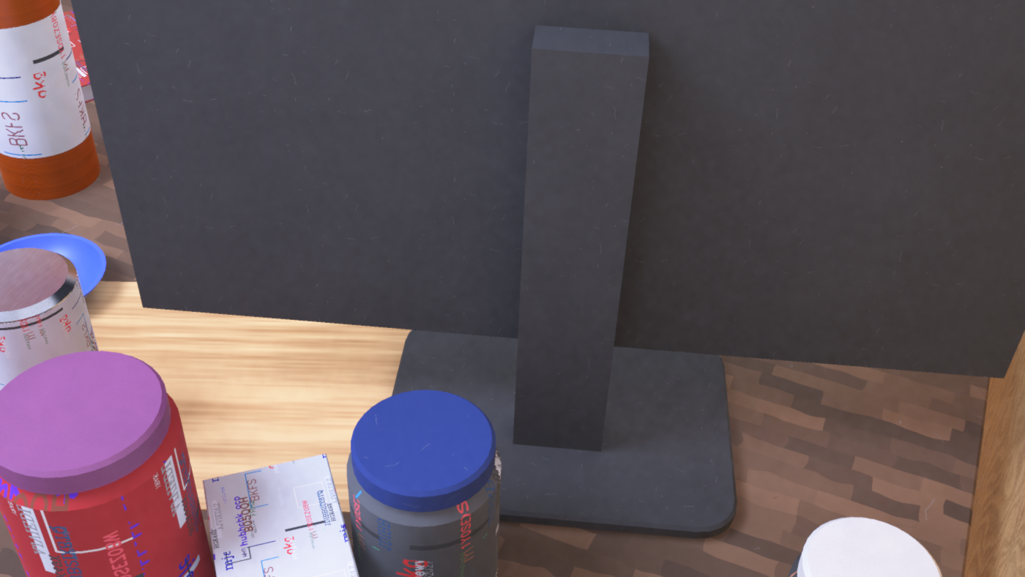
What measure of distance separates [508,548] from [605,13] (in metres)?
0.307

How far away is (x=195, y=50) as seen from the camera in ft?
1.839

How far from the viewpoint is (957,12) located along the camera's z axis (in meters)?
0.513

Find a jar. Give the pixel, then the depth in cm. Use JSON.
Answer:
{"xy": [425, 488], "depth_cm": 51.8}

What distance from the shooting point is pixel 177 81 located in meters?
0.573

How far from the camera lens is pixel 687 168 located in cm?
57.9

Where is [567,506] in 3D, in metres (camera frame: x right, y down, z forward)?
(0.033, 0.129, 0.647)

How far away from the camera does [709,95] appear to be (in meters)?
0.551

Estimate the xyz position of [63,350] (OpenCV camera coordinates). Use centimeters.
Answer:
(-25.6, 3.5, 62.6)

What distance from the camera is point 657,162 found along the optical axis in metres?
0.578

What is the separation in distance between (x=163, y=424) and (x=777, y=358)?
355mm

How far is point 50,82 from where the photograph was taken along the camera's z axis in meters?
0.839

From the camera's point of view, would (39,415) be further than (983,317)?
No

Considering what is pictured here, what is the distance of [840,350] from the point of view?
648 mm

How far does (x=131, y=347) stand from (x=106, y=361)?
242 millimetres

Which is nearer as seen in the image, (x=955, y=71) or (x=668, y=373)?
(x=955, y=71)

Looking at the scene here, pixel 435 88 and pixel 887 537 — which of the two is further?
pixel 435 88

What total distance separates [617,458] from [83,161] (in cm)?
51.2
